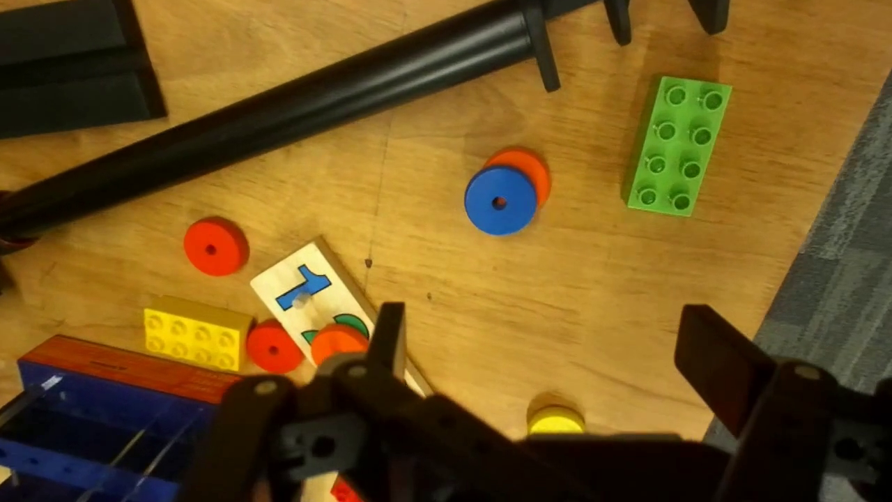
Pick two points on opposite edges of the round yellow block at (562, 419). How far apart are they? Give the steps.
Actual size ~ 3.4 cm
Endpoints: (529, 420), (583, 419)
Size in the image = sqrt((583 - 529)**2 + (420 - 419)**2) = 54 px
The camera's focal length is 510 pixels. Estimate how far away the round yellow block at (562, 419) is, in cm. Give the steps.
Distance from the camera = focal length * actual size / size in the image = 510 * 3.4 / 54 = 32.1 cm
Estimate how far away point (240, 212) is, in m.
0.311
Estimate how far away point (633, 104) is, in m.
0.251
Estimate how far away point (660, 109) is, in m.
0.231
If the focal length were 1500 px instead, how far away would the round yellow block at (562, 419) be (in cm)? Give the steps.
Distance from the camera = focal length * actual size / size in the image = 1500 * 3.4 / 54 = 94.4 cm
